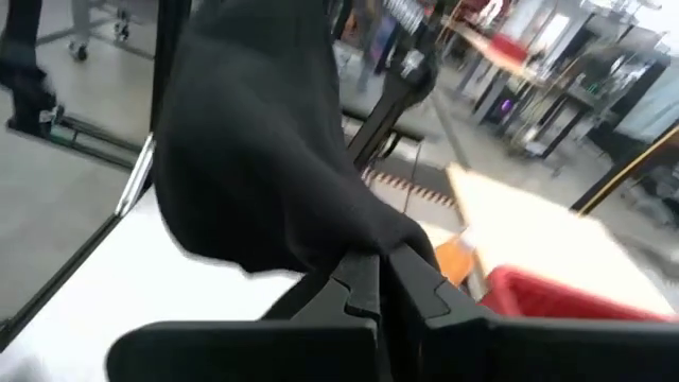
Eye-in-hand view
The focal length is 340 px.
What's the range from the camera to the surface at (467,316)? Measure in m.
Approximately 0.058 m.
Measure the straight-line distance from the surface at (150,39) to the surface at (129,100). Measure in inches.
Approximately 39.1 in.
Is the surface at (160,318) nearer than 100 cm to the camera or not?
Yes.
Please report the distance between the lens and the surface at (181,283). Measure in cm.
Approximately 54.5 cm.
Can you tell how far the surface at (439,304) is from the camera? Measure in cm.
Approximately 6.4 cm.
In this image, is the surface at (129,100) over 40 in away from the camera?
Yes.
